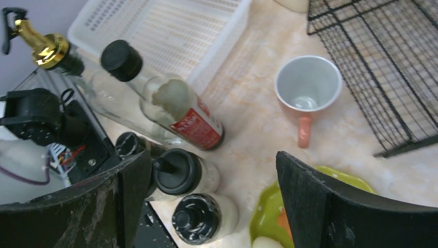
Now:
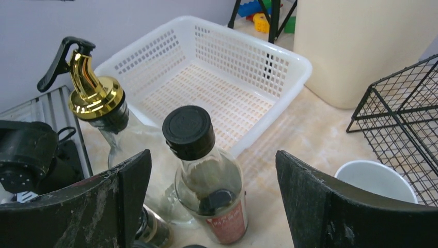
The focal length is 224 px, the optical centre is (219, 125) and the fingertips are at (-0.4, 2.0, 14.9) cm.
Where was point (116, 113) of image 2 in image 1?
[69, 59]
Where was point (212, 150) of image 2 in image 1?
[143, 70]
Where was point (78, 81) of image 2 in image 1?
[30, 41]
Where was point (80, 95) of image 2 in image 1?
[37, 52]
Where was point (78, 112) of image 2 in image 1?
[40, 64]
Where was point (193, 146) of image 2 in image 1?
[124, 69]
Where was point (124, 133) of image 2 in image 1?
[90, 75]
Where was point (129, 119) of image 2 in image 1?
[85, 62]
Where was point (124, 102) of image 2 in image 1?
[72, 49]
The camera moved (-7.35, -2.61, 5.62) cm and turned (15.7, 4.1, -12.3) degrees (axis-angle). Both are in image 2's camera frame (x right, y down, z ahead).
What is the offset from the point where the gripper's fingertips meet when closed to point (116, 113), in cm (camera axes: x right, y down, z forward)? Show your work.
In image 1: (69, 59)
Lens distortion: small
Without the rotation = (69, 59) rotated by (-15.7, -4.1, 12.3) degrees = (66, 89)
Shift in x = 66 - 116 = -50 px
Pixels from centre = 66 - 219 = -153 px
Depth = (focal length * move right - pixels from centre * move ahead) / shift = (224 * (-7.35) - (-153) * 5.62) / (-50) = (-1646.4 - (-859.86)) / (-50) = -786.54 / (-50) = 15.7 cm
Right of the camera = (x - centre x) * depth / focal length = (116 - 219) * 15.7 / 224 = -7.2 cm
Down from the camera = (y - centre y) * depth / focal length = (113 - 125) * 15.7 / 224 = -0.8 cm
Offset = (right, down, depth) - fingertips = (-7.2, -0.8, 15.7) - (-0.4, 2.0, 14.9) = (-6.8, -2.8, 0.8) cm
Between the fingers? no
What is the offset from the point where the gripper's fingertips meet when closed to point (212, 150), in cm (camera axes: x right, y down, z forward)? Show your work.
In image 1: (143, 70)
Lens distortion: small
Without the rotation = (143, 70) rotated by (-15.7, -4.1, 12.3) degrees = (135, 115)
Shift in x = 135 - 212 = -77 px
Pixels from centre = 135 - 219 = -84 px
Depth = (focal length * move right - pixels from centre * move ahead) / shift = (224 * (-7.35) - (-84) * 5.62) / (-77) = (-1646.4 - (-472.08)) / (-77) = -1174.32 / (-77) = 15.3 cm
Right of the camera = (x - centre x) * depth / focal length = (212 - 219) * 15.3 / 224 = -0.5 cm
Down from the camera = (y - centre y) * depth / focal length = (150 - 125) * 15.3 / 224 = 1.7 cm
Offset = (right, down, depth) - fingertips = (-0.5, 1.7, 15.3) - (-0.4, 2.0, 14.9) = (-0.1, -0.3, 0.4) cm
Between the fingers? maybe
